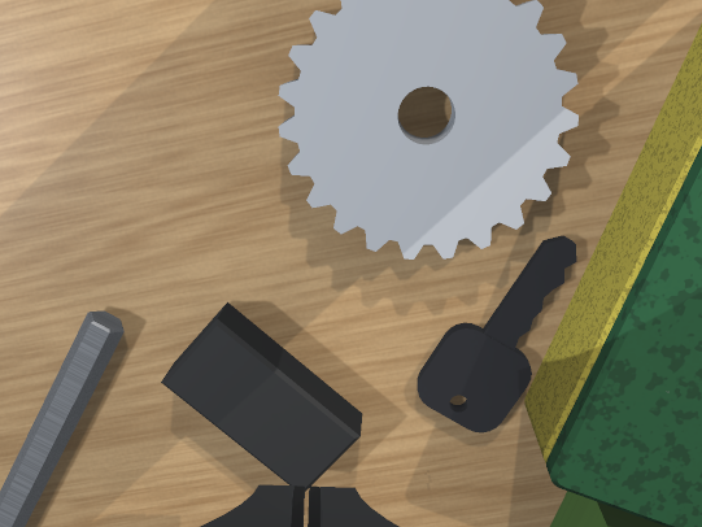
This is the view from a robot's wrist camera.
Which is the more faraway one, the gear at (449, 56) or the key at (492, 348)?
The key sits farther back.
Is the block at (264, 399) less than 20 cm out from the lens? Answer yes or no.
Yes.
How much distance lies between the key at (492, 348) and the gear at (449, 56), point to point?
It comes to 6.1 cm.
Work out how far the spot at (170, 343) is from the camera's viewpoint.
Depth: 17.8 cm.
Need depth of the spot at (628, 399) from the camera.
I'd say 14.1 cm.
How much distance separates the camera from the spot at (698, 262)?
The camera is 13.4 cm from the spot at (698, 262).
